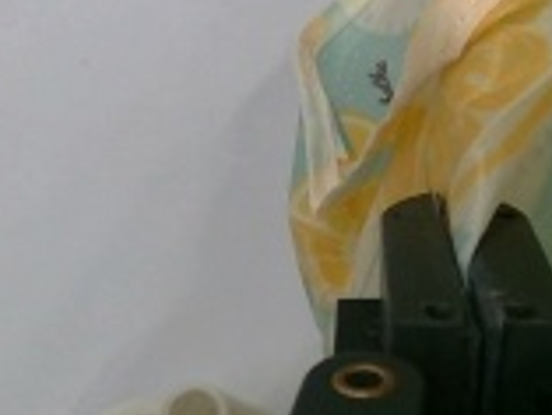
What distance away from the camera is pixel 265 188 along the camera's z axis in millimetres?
239

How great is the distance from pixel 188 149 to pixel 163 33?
0.162 ft

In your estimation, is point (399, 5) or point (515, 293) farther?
point (399, 5)

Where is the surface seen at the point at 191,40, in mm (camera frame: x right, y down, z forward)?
(-28, -58, 272)

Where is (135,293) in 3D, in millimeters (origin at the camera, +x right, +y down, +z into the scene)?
(-42, 26, 240)

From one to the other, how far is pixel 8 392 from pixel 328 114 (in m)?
0.150

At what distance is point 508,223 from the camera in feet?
0.321

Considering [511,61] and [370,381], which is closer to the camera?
[370,381]

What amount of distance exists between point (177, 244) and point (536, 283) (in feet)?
0.555

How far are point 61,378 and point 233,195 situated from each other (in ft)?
0.246

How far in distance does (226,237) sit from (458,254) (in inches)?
5.82

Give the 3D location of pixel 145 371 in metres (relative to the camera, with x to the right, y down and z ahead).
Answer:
(-0.037, 0.048, 0.229)

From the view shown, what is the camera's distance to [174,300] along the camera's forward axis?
0.235 m

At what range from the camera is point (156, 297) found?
0.237 meters

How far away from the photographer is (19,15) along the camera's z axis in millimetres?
303

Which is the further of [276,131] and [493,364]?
[276,131]

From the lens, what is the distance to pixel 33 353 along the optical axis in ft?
0.798

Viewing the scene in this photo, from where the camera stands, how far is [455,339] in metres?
0.078

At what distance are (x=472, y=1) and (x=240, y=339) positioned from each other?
13.9 cm

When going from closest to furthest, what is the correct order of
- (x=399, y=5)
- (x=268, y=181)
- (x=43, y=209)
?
(x=399, y=5) → (x=268, y=181) → (x=43, y=209)

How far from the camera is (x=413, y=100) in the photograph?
121 millimetres

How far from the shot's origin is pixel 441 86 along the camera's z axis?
110 millimetres

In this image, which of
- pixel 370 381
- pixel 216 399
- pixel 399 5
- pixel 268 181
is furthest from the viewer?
pixel 268 181
